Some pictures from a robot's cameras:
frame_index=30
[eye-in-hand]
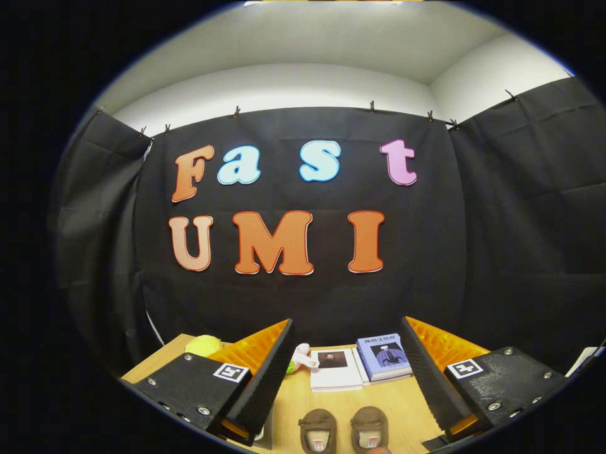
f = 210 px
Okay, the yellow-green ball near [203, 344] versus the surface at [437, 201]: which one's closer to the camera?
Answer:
yellow-green ball near [203, 344]
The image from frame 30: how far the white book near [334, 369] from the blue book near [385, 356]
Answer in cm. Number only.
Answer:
17.7
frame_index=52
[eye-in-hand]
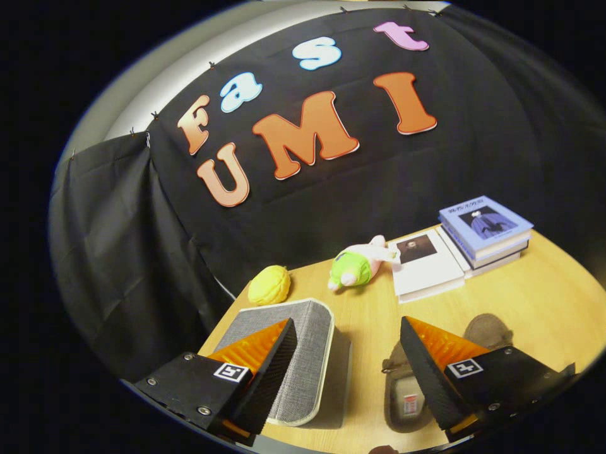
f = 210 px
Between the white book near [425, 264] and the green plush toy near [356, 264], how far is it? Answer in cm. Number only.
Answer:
17.1
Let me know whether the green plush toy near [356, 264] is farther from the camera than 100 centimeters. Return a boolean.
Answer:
false
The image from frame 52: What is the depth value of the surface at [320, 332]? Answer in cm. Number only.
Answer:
26.5
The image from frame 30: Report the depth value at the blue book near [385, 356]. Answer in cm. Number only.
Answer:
47.0
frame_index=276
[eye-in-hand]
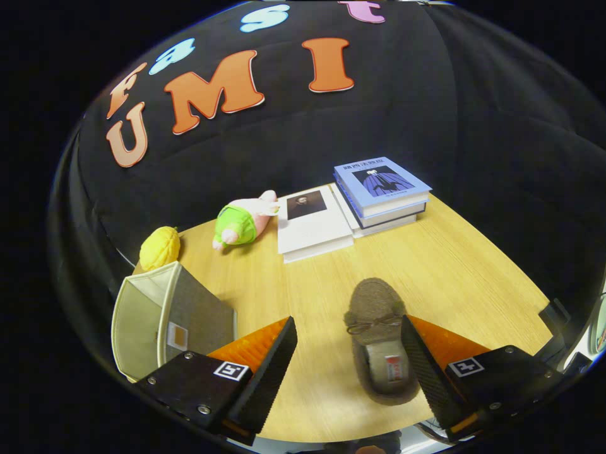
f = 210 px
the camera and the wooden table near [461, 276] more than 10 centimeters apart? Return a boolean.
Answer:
true
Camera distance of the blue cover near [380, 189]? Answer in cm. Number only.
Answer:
40.7
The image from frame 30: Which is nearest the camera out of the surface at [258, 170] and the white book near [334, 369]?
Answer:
white book near [334, 369]
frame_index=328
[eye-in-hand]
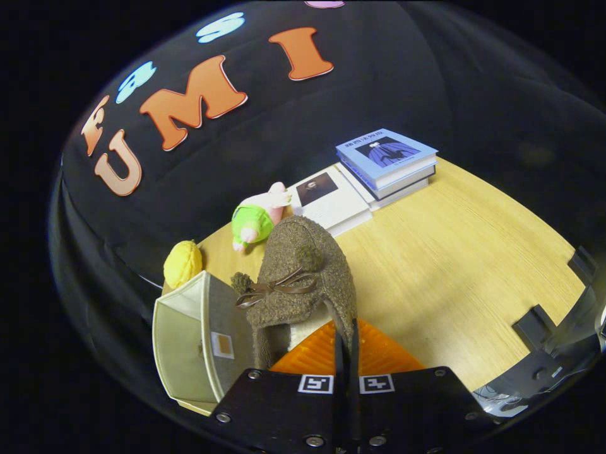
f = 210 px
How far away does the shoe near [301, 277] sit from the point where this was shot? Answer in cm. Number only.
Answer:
15.0
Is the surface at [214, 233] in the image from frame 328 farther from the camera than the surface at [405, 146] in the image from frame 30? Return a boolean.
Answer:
false
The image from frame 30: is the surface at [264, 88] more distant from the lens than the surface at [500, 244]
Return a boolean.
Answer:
true
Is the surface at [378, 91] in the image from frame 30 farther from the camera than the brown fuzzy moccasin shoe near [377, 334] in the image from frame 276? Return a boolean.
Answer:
true
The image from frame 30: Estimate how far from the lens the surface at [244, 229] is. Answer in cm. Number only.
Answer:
89.1
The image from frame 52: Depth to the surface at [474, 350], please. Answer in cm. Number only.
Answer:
6.2
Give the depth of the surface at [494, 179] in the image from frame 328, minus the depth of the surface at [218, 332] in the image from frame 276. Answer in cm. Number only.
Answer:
32.0
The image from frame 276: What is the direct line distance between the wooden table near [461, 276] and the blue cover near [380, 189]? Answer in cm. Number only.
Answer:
26.3
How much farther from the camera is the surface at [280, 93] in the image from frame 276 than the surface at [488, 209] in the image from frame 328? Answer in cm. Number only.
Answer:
26.8
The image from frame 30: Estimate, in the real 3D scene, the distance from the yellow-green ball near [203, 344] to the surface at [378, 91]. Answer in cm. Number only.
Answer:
205.4
